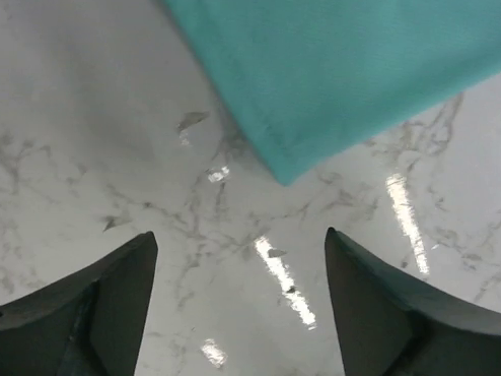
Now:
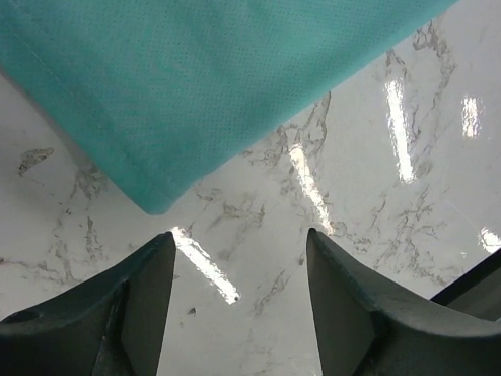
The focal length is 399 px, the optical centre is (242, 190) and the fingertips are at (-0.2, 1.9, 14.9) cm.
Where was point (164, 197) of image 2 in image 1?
[291, 171]
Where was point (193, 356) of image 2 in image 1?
[282, 337]
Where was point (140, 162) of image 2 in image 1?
[277, 134]
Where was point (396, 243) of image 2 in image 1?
out of view
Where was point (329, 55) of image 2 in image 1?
[466, 56]
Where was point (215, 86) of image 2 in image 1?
[354, 75]
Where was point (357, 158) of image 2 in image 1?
[480, 166]
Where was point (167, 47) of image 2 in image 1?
[318, 34]
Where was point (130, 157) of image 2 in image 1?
[269, 128]
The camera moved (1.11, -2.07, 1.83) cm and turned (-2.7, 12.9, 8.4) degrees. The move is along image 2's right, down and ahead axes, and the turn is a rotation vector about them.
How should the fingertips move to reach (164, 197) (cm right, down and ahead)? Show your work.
Match in image 1: (291, 171)
Lens distortion: small
With the camera's turn undone = (291, 171) rotated by (2.7, -12.9, -8.4) degrees = (196, 152)
Parallax in y = 152 - 197 = -45 px
Pixels from centre = 152 - 190 = -38 px
Depth = (focal length · move down - pixels from centre · move ahead) / parallax = (399 · (-2.07) - (-38) · 1.83) / (-45) = (-825.93 - (-69.54)) / (-45) = -756.39 / (-45) = 16.8 cm
Right of the camera = (x - centre x) · depth / focal length = (164 - 242) · 16.8 / 399 = -3.3 cm
Down from the camera = (y - centre y) · depth / focal length = (197 - 190) · 16.8 / 399 = 0.3 cm
From the fingertips = (right, down, depth) - fingertips = (-3.3, 0.3, 16.8) - (-0.2, 1.9, 14.9) = (-3.1, -1.6, 1.9) cm
Between the fingers? no
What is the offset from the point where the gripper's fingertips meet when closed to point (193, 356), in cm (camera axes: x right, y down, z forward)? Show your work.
Match in image 1: (282, 337)
Lens distortion: small
With the camera's turn undone = (282, 337) rotated by (2.7, -12.9, -8.4) degrees = (212, 315)
Parallax in y = 315 - 356 = -41 px
Pixels from centre = 315 - 190 = 125 px
Depth = (focal length · move down - pixels from centre · move ahead) / parallax = (399 · (-2.07) - 125 · 1.83) / (-41) = (-825.93 - 228.75) / (-41) = -1054.68 / (-41) = 25.7 cm
Right of the camera = (x - centre x) · depth / focal length = (193 - 242) · 25.7 / 399 = -3.2 cm
Down from the camera = (y - centre y) · depth / focal length = (356 - 190) · 25.7 / 399 = 10.7 cm
From the fingertips = (right, down, depth) - fingertips = (-3.2, 10.7, 25.7) - (-0.2, 1.9, 14.9) = (-3.0, 8.8, 10.8) cm
Between the fingers? no
